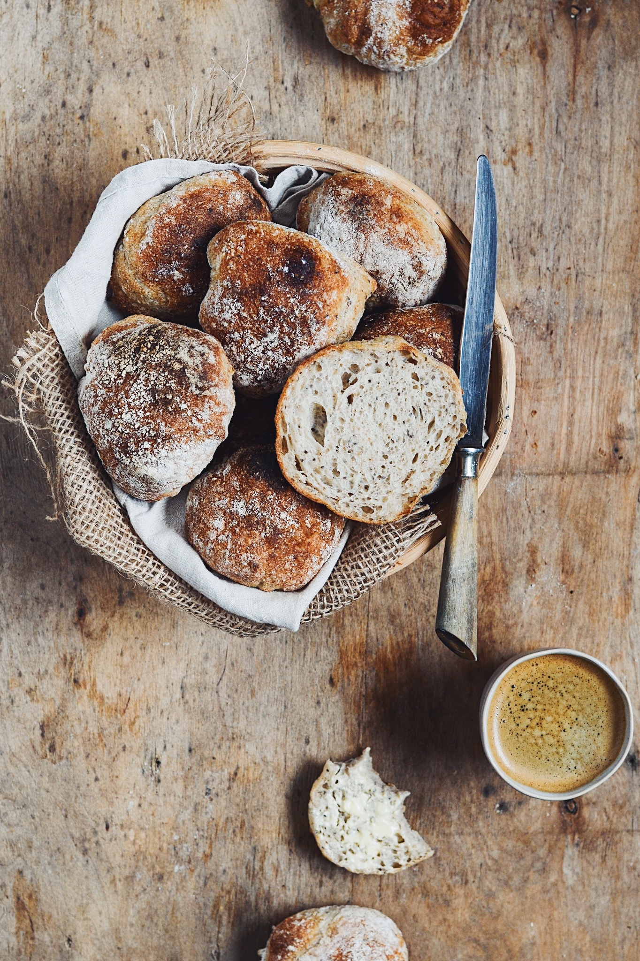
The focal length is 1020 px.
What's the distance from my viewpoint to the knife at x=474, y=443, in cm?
50.3 cm
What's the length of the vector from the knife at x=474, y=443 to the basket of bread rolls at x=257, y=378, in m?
0.111 m
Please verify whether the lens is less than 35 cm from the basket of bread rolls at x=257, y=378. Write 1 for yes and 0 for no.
0
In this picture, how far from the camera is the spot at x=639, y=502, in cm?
58.3 cm
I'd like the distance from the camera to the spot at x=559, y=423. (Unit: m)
0.581 m
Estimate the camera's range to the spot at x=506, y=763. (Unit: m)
0.548 m
